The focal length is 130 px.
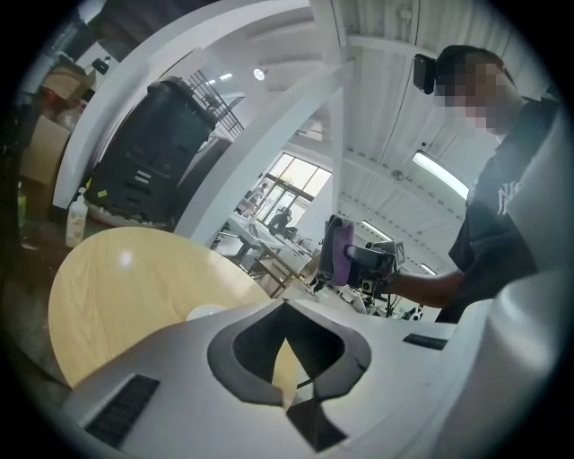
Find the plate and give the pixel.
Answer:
(204, 312)

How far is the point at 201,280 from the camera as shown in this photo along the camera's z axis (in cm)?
29.9

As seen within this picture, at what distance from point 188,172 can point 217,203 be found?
2.071ft

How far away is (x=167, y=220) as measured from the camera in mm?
859

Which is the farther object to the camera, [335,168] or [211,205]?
[335,168]

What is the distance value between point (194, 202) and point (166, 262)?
2.418ft

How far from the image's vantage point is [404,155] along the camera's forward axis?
1.34 meters

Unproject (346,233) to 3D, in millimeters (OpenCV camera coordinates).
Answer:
(112, 5, 243)

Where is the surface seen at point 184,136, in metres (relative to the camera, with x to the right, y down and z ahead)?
(-0.647, -0.593, 0.623)

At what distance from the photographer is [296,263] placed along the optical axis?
105.0cm

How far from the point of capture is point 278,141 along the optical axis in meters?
0.85

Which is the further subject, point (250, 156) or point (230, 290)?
point (250, 156)

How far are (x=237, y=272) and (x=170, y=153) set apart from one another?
85.3 centimetres

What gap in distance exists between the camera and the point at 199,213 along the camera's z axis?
2.590 feet

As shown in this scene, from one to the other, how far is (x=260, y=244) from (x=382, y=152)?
2.13m

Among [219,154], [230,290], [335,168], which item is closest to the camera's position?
[230,290]

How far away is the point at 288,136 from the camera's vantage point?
889mm

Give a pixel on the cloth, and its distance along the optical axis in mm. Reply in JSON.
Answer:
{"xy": [341, 254], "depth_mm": 243}

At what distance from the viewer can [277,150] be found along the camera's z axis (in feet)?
2.96
